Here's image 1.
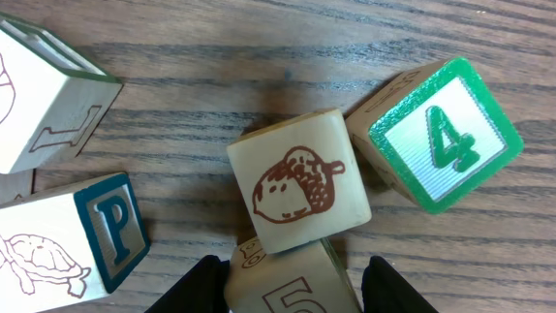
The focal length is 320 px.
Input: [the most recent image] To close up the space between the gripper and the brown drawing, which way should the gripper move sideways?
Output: left
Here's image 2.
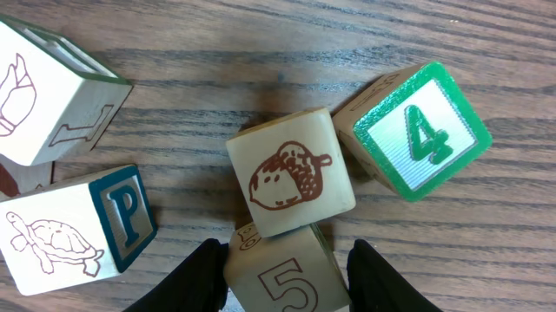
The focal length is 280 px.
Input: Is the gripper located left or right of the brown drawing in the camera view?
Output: right
